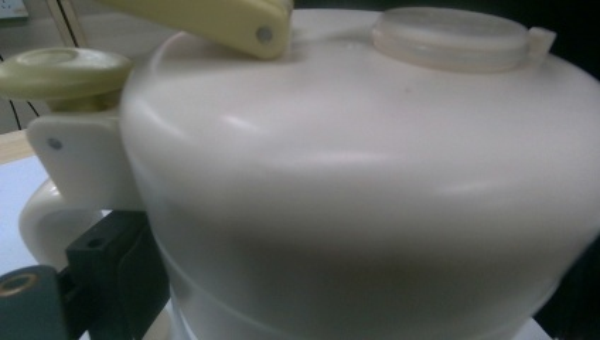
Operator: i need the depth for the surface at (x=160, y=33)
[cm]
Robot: Depth: 121.5 cm.
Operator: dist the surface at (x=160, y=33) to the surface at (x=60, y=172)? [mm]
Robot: 1375 mm or so.
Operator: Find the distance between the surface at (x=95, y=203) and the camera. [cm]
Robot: It's 6.2 cm away.
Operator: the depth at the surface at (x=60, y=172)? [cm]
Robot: I'd estimate 5.8 cm.
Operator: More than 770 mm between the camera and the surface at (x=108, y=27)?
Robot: Yes
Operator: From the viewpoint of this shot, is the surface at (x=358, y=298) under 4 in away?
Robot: Yes
